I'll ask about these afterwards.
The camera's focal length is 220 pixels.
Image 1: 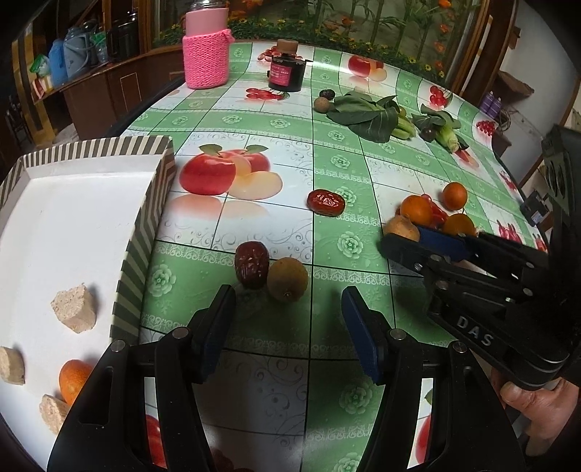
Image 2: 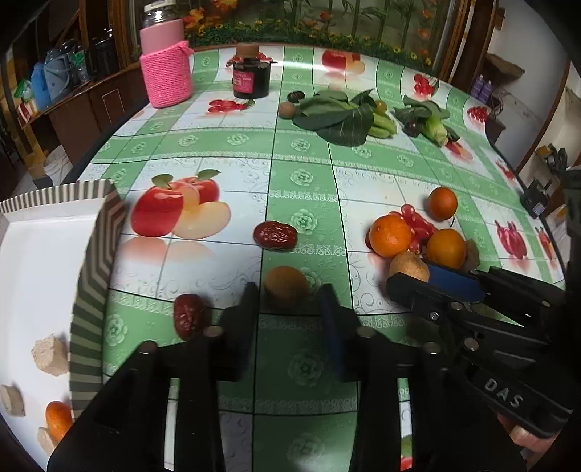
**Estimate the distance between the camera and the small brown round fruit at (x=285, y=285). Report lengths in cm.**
I'd say 12.2cm.

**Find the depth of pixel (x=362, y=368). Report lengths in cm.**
That's 6.6cm.

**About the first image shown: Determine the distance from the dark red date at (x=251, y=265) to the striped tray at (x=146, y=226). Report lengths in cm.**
The distance is about 7.0cm.

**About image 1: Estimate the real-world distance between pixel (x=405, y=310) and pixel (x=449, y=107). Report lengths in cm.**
About 55.6cm.

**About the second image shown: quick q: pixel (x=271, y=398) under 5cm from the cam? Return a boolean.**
False

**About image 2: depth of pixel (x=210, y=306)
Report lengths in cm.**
Pixel (x=210, y=306) sits about 12.5cm away.

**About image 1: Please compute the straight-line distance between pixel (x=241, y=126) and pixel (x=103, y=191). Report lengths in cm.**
~16.1cm

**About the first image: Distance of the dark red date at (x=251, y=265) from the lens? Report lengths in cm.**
Estimated at 12.3cm.

